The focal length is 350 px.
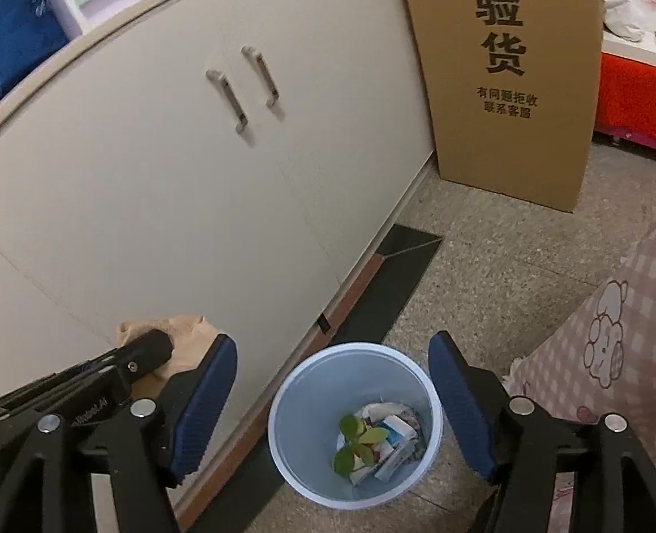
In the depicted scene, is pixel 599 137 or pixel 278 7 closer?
pixel 278 7

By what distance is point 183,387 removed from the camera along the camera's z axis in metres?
0.084

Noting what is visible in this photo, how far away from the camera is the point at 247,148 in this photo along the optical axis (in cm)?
48.5

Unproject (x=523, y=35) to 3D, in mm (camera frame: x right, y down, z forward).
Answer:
(407, -472, 522)

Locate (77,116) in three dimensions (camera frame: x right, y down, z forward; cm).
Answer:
(-27.2, -15.7, 28.0)

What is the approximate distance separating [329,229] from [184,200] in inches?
13.32

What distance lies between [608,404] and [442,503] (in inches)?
19.24

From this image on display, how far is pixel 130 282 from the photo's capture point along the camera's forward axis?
406 mm

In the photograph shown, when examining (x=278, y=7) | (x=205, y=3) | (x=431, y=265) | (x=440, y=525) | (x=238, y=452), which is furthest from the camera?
(x=431, y=265)

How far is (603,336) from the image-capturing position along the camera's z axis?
7.87 inches

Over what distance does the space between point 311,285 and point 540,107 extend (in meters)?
0.662

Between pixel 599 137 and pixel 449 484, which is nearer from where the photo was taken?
pixel 449 484

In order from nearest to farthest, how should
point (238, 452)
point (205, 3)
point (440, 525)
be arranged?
point (205, 3)
point (440, 525)
point (238, 452)

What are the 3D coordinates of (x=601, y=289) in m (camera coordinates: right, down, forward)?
(0.222, 0.022, 0.220)

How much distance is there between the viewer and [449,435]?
0.603 m

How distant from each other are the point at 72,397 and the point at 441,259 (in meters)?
0.859

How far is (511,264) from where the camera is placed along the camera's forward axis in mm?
776

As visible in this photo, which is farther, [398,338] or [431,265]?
[431,265]

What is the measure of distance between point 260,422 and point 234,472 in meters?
0.143

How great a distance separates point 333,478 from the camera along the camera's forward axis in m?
0.551

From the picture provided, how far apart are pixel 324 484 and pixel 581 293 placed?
2.241 ft

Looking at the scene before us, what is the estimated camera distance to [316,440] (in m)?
0.580

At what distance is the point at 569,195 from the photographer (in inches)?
29.91
